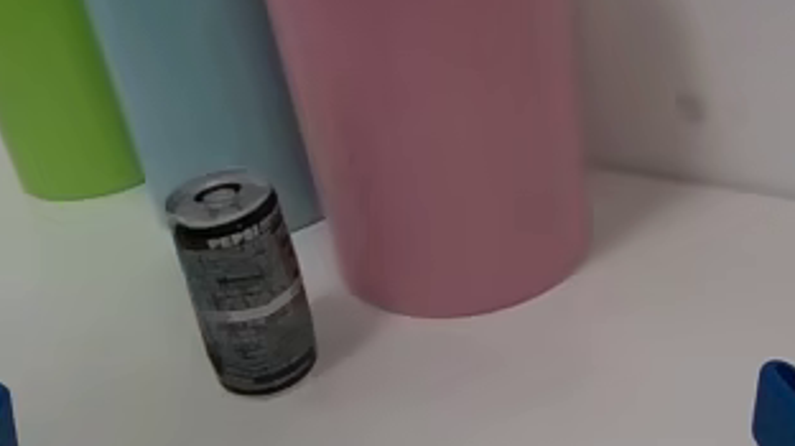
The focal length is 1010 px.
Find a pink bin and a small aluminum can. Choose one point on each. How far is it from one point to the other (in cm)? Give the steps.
Pink bin: pixel (434, 62), depth ≈ 46.2 cm
Small aluminum can: pixel (243, 284), depth ≈ 46.6 cm
Offset across the image ≈ 13.5 cm
Depth offset = 46.6 - 46.2 = 0.4 cm
Distance = sqrt(offset across the image^2 + depth offset^2) = sqrt(13.5^2 + 0.4^2) = 13.5 cm
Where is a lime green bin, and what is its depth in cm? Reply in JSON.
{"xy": [26, 19], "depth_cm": 67.4}
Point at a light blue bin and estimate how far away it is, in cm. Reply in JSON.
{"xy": [189, 26], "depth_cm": 57.0}
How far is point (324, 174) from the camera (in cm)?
53.4
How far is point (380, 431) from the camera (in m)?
0.458
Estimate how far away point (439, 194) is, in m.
0.494
